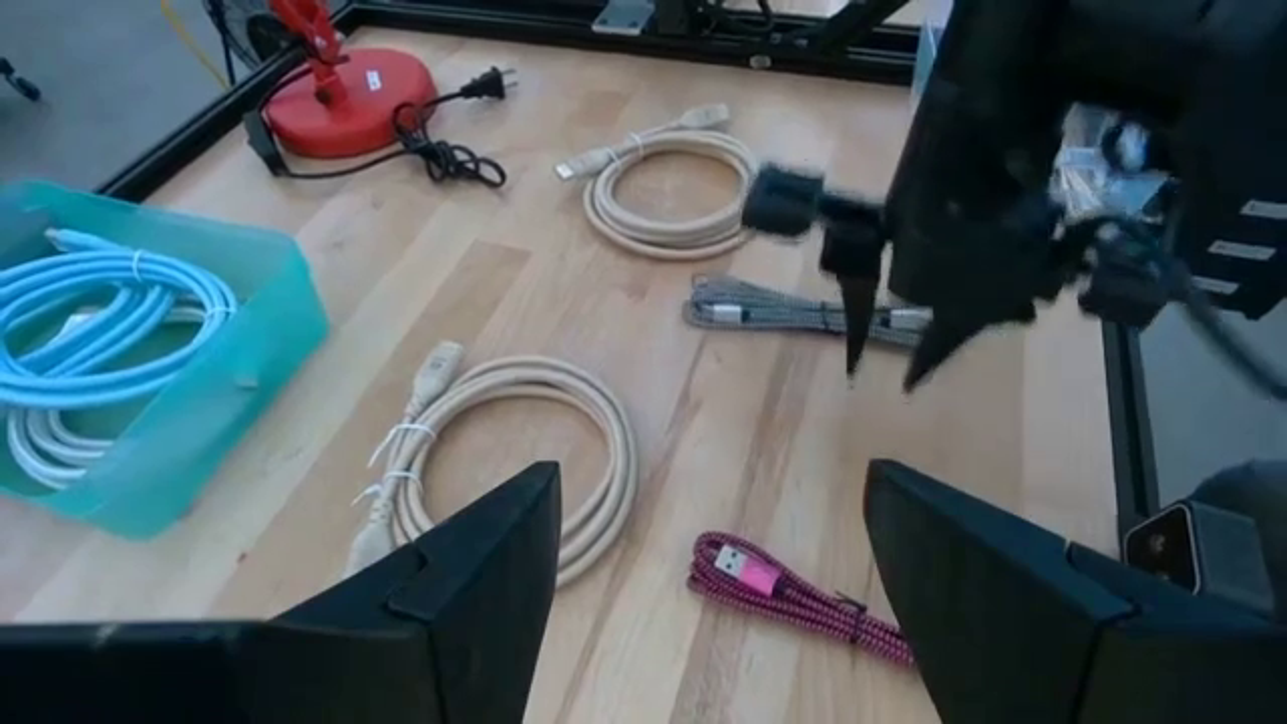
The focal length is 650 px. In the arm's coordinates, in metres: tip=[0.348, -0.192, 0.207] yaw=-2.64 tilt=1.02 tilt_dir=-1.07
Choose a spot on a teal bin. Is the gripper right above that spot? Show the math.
Teal bin: at (175, 431)
Where the gripper would land: below the picture
Error right in the picture: about -0.259 m
Error up in the picture: about 0.132 m
Picture right, in the arm's axes = (cos(yaw), sin(yaw)) = (cos(-2.64), sin(-2.64)) = (-0.877, -0.481)
Picture up, in the arm's axes = (-sin(yaw), cos(yaw)) = (0.481, -0.877)
Move = error right * picture right + error up * picture up = -0.259 * (-0.877, -0.481) + 0.132 * (0.481, -0.877) = (0.291, 0.009) m
Target = tip + move = (0.348, -0.192) + (0.291, 0.009) = (0.639, -0.183) m
Distance to move = sqrt(0.291^2 + 0.009^2) = 0.291 m
Lined up (within 0.02 m)? 0.291 >= 0.02, so no
